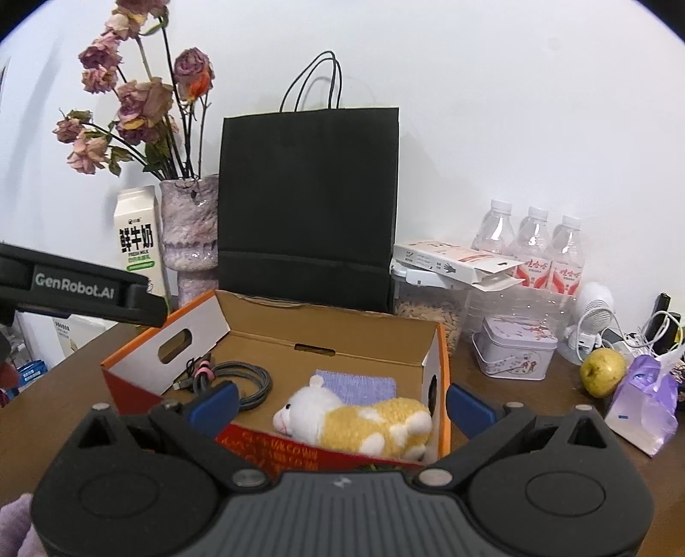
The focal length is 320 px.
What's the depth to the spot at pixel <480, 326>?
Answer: 456 mm from the camera.
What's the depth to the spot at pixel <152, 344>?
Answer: 324 mm from the camera.
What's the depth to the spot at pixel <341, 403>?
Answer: 267 mm from the camera.
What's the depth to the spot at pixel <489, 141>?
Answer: 401 mm from the camera.
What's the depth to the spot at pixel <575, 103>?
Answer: 329 mm from the camera.
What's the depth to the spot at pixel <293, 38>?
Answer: 390 mm from the camera.
